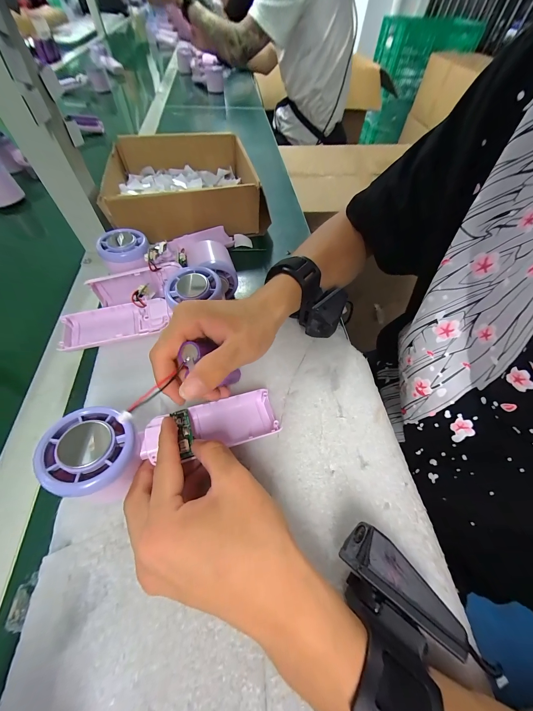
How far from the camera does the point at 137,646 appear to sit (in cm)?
15.3

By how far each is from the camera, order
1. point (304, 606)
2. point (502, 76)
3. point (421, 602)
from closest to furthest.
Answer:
point (304, 606) < point (421, 602) < point (502, 76)

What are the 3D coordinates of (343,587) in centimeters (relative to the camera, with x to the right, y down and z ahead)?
(5.3, 15.8, 17.1)

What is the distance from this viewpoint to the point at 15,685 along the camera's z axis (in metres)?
0.144

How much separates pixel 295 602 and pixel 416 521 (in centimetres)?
12.3

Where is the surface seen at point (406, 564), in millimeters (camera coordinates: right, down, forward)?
(86, 129, 155)

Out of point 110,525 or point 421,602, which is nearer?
point 421,602

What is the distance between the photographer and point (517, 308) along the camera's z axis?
17.0 centimetres

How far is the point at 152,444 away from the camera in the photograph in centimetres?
19.0

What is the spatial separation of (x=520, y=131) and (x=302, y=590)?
0.296m

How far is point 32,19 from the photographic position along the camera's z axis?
3.785ft

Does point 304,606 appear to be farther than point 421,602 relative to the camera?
No

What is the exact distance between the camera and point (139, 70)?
53.04 inches

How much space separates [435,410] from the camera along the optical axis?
9.03 inches

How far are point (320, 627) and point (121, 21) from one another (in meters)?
2.188

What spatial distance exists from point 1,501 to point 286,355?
0.271 metres

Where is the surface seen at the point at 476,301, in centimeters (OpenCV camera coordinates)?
(16.7, -4.3, 19.9)

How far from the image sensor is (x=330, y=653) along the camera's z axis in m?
0.116

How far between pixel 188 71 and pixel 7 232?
3.041ft

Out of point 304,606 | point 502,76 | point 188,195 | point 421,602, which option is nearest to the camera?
point 304,606

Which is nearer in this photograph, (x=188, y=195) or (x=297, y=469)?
(x=297, y=469)

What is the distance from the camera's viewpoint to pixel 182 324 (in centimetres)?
18.0
